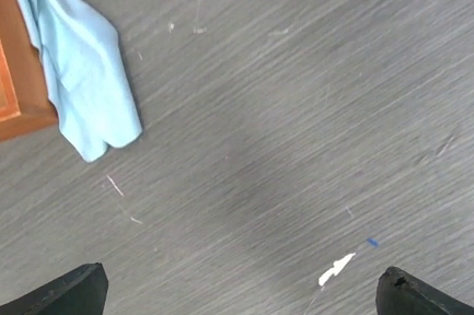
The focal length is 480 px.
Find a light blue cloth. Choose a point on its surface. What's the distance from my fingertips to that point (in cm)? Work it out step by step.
Where the fingertips would meet: at (236, 277), depth: about 14.9 cm
Light blue cloth: at (72, 34), depth: about 28.6 cm
Forward = object depth - fingertip depth = 28.6 - 14.9 = 13.7 cm
Right of the fingertips: about -10.2 cm
Down from the fingertips: about -13.1 cm
Straight-line distance = sqrt(forward^2 + right^2 + down^2) = sqrt(13.7^2 + (-10.2)^2 + (-13.1)^2) = 21.5 cm
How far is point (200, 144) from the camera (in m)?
0.294
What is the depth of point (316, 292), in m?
0.293
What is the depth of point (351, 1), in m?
0.271
